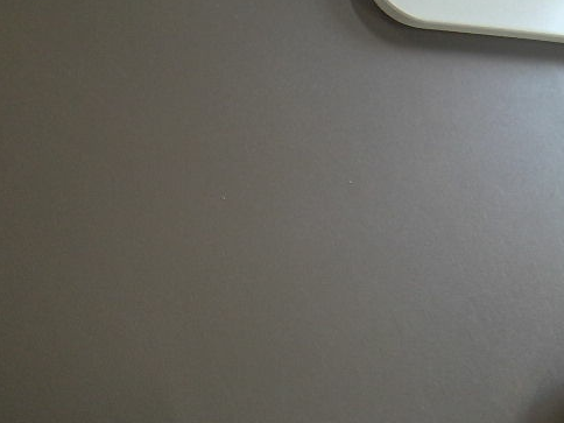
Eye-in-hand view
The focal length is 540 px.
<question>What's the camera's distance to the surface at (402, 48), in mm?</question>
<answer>334 mm</answer>
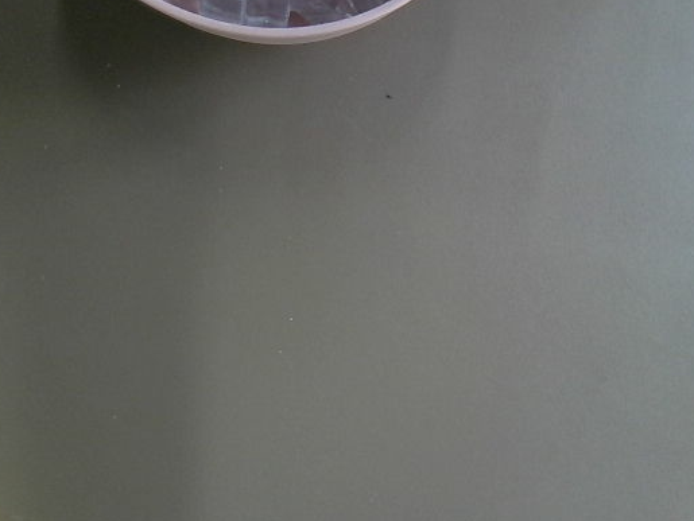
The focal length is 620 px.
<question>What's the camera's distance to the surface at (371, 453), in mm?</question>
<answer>356 mm</answer>
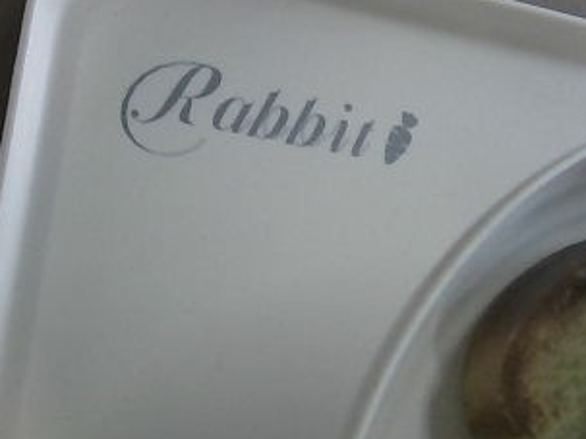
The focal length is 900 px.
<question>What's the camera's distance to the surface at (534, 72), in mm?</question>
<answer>303 mm</answer>
